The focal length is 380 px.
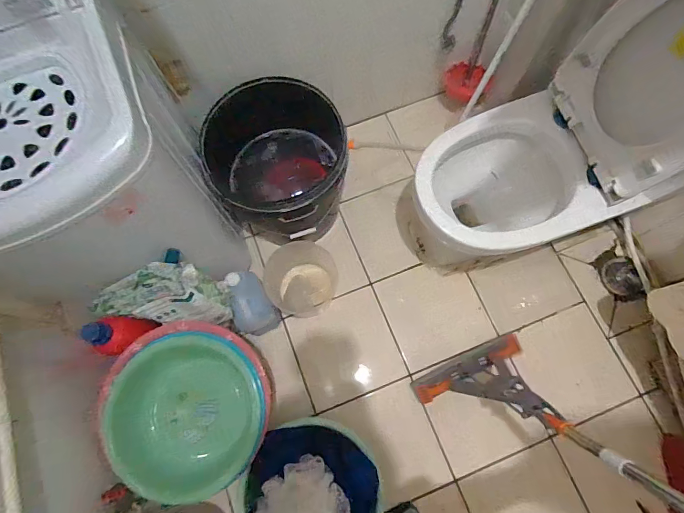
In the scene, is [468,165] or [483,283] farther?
[483,283]

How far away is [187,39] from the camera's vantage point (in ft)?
3.11

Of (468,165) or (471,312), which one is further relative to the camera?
(471,312)

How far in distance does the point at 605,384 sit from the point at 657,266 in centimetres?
40.3

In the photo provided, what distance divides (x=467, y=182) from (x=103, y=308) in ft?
3.23

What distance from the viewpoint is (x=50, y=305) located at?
0.94 meters

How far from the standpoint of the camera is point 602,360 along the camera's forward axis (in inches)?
47.84

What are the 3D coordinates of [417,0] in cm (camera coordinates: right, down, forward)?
(22.2, -75.6, 112.7)

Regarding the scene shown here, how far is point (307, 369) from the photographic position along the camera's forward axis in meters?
1.22

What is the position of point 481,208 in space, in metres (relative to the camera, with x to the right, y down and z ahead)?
(0.409, -0.142, 1.123)

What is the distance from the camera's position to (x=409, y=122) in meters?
1.42

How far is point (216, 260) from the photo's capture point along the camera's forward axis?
2.957 feet

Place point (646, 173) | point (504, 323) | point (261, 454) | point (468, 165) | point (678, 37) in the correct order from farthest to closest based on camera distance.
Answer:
point (504, 323) > point (468, 165) > point (261, 454) > point (646, 173) > point (678, 37)

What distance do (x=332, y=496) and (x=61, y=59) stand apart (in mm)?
1010

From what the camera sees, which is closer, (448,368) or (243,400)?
(243,400)

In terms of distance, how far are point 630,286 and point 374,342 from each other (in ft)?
2.80

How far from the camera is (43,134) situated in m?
0.61

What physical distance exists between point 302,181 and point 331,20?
1.579ft

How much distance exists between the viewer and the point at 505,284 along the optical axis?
1267mm

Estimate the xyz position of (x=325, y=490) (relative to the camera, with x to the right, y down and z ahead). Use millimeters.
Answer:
(-38, 537, 875)

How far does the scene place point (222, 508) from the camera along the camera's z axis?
1.13m

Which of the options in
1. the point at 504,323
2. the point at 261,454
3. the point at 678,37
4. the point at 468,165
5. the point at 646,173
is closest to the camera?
the point at 678,37

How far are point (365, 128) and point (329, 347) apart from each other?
0.81 m
